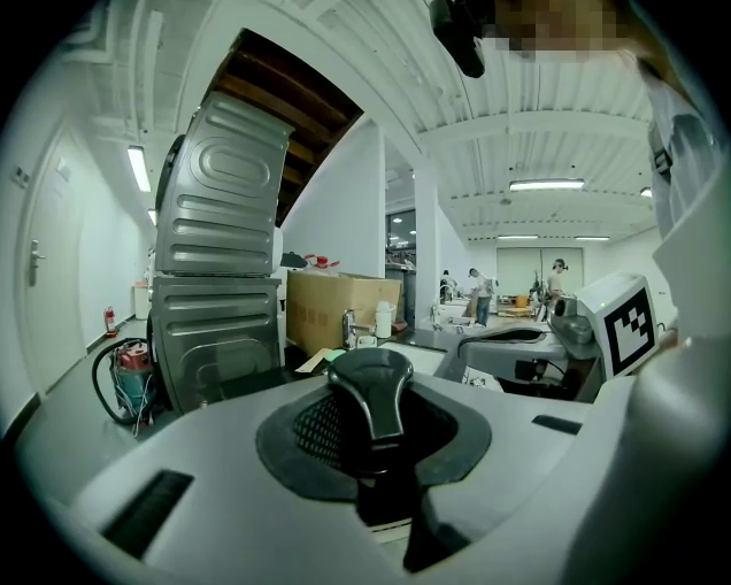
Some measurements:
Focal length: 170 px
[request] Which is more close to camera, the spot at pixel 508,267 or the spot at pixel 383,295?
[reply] the spot at pixel 383,295
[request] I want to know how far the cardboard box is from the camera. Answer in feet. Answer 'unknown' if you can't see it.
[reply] 3 feet
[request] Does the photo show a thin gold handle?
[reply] no
